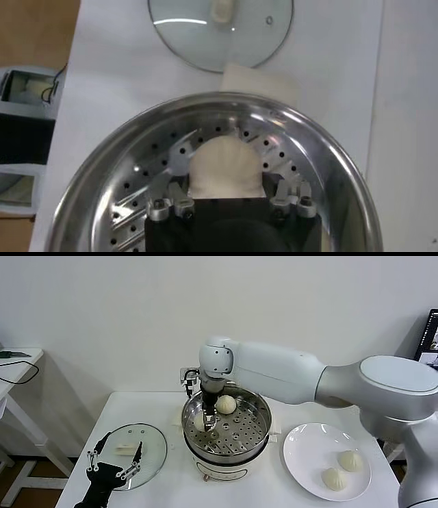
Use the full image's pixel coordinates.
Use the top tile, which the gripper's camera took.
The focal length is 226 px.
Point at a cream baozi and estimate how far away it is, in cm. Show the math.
Pixel: (224, 164)
Opposite edges: (189, 167), (263, 166)
Apparent size = sqrt((263 - 189)^2 + (167 - 166)^2) = 74 px
Real size: about 7.6 cm
Distance from the camera = focal length * real size / apparent size = 226 * 7.6 / 74 = 23.2 cm
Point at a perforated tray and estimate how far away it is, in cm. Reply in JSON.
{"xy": [137, 179], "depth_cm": 27.0}
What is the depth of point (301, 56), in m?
0.46
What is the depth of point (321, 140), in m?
0.22
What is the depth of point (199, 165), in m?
0.23
